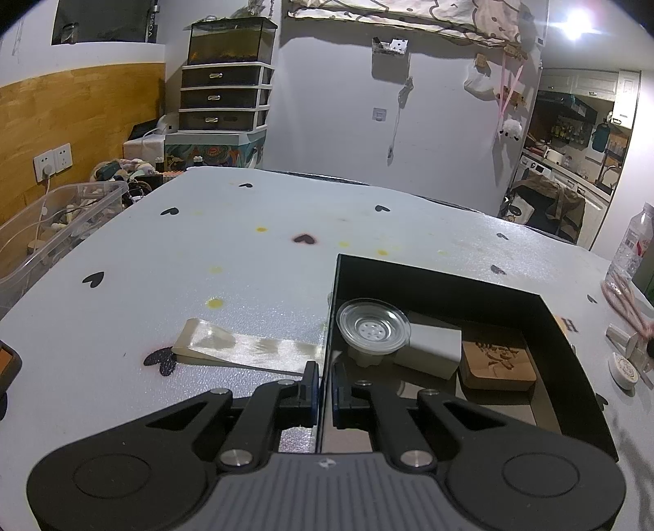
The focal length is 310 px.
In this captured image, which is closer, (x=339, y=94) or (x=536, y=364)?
(x=536, y=364)

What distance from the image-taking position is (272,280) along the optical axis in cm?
31.1

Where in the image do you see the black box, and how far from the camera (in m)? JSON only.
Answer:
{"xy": [450, 282], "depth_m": 0.240}

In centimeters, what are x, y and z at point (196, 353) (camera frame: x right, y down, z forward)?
(-9.9, 4.2, 21.6)

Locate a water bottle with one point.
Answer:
[634, 245]

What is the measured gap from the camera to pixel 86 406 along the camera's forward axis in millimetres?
160

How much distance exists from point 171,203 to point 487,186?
4.234 feet

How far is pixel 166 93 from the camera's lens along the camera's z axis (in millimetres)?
1053

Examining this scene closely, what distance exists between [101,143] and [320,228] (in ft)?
3.406

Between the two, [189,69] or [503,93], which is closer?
[189,69]

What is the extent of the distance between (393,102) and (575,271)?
0.971 metres

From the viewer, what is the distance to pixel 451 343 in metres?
0.227

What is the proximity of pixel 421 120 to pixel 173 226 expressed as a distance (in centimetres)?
112.8

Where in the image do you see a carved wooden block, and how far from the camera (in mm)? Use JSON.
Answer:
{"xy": [497, 360], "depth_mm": 229}

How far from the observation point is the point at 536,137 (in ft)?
8.167

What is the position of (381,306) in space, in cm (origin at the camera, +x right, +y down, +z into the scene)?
(4.4, 0.6, 24.1)

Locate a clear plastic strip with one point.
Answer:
(245,347)

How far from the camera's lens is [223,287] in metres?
0.290

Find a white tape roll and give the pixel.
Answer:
[623,370]

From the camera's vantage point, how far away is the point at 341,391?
100mm

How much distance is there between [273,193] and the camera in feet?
1.652

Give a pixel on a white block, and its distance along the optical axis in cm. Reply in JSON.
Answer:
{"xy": [429, 347], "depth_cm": 22.1}

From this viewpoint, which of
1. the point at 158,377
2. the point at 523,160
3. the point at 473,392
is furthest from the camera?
the point at 523,160
